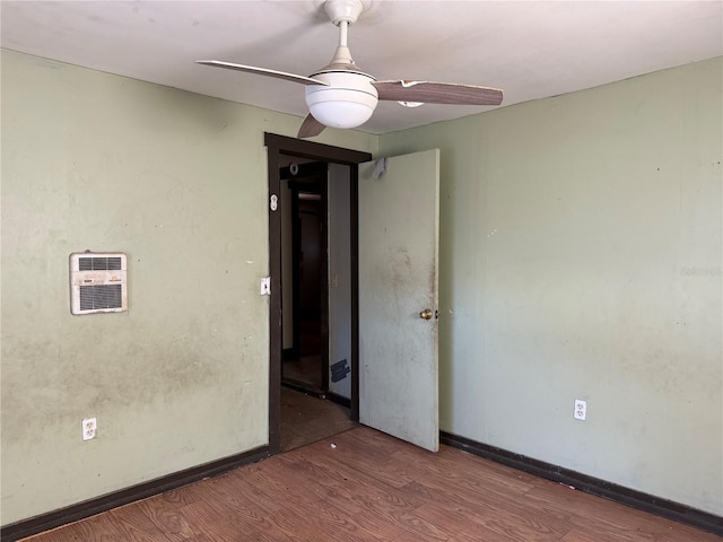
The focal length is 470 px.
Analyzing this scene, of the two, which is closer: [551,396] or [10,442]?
[10,442]

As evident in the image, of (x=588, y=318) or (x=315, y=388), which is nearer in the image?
(x=588, y=318)

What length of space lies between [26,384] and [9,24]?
1547 mm

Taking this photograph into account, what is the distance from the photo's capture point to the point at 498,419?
3029 mm

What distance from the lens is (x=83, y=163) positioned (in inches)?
92.1

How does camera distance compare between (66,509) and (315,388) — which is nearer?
(66,509)

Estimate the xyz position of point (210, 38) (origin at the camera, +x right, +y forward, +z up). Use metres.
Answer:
(-0.63, 2.00, 0.98)

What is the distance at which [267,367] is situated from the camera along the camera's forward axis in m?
3.05

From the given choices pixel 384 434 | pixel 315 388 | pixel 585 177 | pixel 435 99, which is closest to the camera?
pixel 435 99

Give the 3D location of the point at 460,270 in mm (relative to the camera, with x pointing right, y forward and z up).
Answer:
(668, 3211, 4)

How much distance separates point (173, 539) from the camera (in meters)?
2.21

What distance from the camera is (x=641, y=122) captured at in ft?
7.95

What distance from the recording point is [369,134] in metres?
3.67

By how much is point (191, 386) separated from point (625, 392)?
2386 mm

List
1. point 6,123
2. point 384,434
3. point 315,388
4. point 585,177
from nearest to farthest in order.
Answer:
1. point 6,123
2. point 585,177
3. point 384,434
4. point 315,388

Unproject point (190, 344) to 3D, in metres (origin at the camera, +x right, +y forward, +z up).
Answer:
(-0.98, 2.73, -0.43)

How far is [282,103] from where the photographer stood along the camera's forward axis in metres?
2.88

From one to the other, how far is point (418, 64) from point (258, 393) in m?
2.13

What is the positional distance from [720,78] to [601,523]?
2.18 metres

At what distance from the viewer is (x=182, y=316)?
2.69 metres

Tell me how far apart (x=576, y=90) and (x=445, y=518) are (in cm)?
238

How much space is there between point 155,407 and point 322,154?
1920 millimetres

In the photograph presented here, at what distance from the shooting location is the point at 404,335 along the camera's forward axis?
3301 millimetres
